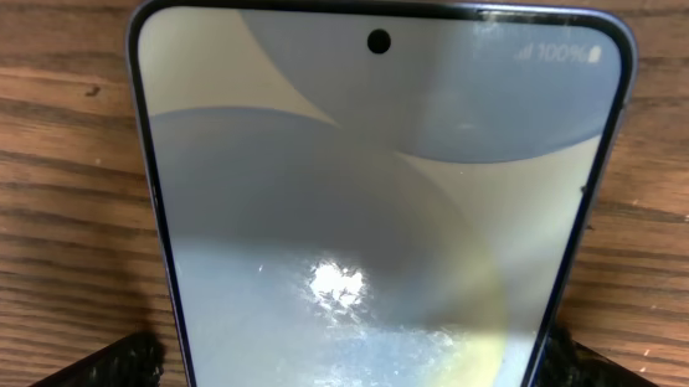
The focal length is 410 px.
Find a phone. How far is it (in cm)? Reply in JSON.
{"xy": [380, 132], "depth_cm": 6.9}
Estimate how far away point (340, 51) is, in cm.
6.4
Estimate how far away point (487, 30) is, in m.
0.062
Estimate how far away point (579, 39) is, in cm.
6.3
